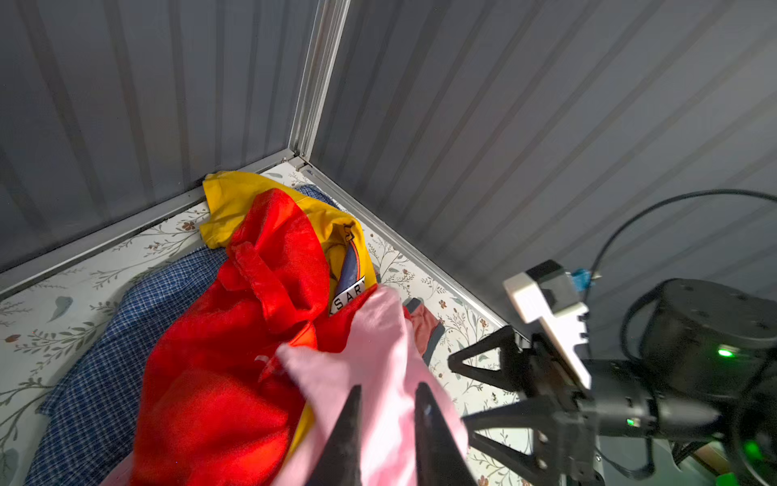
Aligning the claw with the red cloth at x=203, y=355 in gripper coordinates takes 17.1cm to the left and 11.5cm down.
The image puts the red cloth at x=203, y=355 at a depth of 25.5cm.
